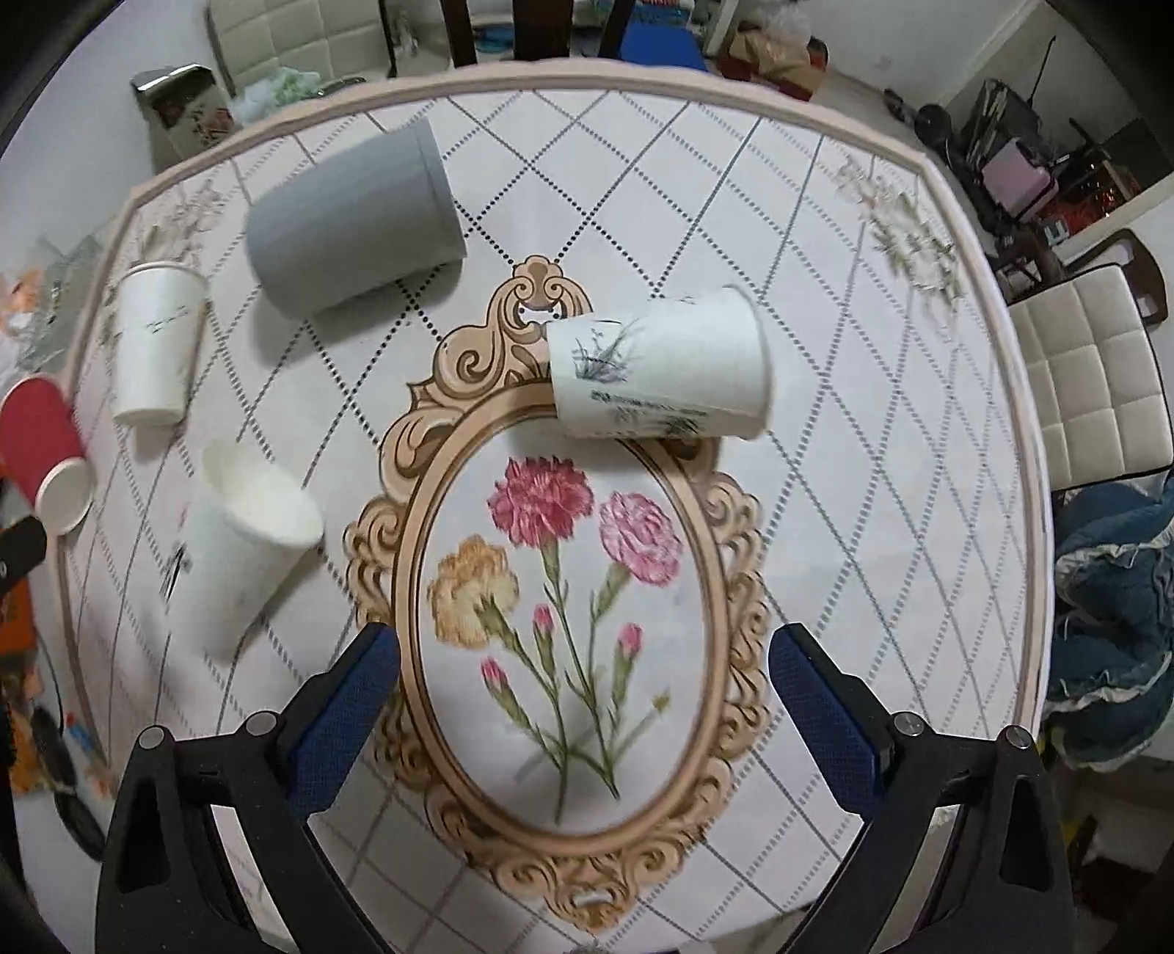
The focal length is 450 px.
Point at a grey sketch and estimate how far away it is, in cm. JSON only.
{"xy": [601, 357], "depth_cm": 17.2}
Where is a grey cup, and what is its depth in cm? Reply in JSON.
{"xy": [355, 219], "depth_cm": 15.5}
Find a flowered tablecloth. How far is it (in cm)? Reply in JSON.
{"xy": [844, 514], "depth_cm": 23.8}
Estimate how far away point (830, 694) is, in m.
0.078
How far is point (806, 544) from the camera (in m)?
0.234
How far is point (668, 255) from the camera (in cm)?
24.2
